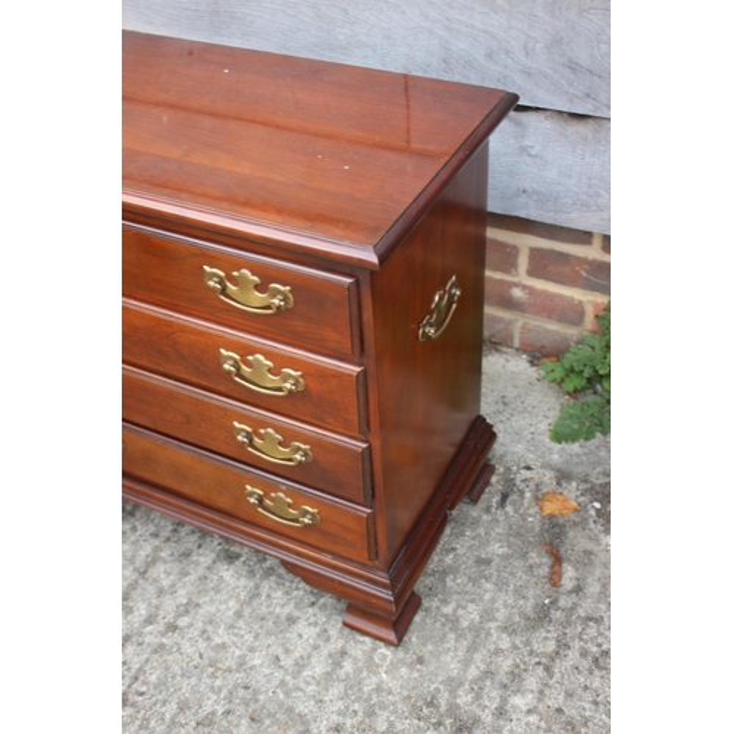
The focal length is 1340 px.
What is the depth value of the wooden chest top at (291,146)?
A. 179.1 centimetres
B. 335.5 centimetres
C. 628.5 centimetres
A.

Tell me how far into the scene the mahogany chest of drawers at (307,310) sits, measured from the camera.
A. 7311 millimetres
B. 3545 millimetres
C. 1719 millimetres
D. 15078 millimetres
C.

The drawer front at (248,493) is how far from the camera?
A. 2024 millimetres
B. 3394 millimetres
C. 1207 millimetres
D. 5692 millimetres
A.

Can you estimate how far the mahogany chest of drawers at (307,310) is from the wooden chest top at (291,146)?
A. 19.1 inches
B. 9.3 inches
B.

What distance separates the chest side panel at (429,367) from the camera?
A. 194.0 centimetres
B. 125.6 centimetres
A.

